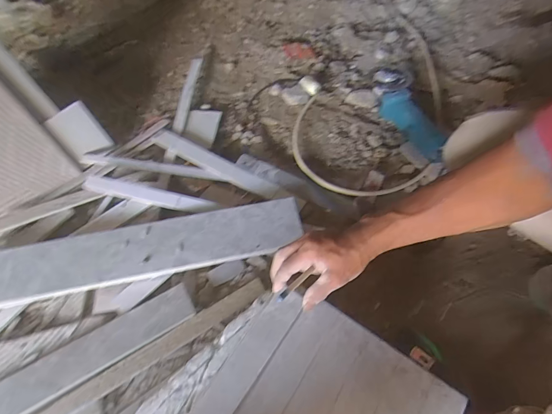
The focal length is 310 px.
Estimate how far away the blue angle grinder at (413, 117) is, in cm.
74.2
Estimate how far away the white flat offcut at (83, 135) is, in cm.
68.5
